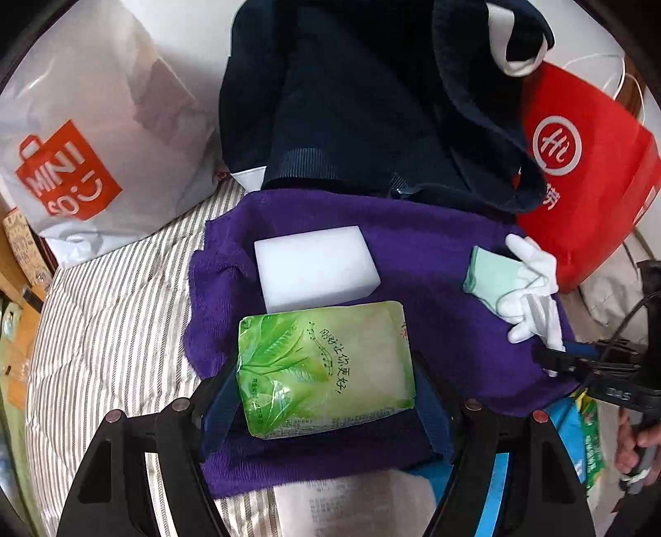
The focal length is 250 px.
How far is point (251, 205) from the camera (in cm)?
19.9
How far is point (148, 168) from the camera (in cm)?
15.5
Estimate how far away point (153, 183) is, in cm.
17.2
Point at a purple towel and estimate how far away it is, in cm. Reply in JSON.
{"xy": [433, 256], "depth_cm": 23.6}
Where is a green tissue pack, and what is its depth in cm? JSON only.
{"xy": [326, 364], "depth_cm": 9.6}
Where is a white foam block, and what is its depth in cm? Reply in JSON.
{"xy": [314, 269], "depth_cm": 16.9}
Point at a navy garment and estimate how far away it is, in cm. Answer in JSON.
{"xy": [363, 103], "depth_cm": 21.9}
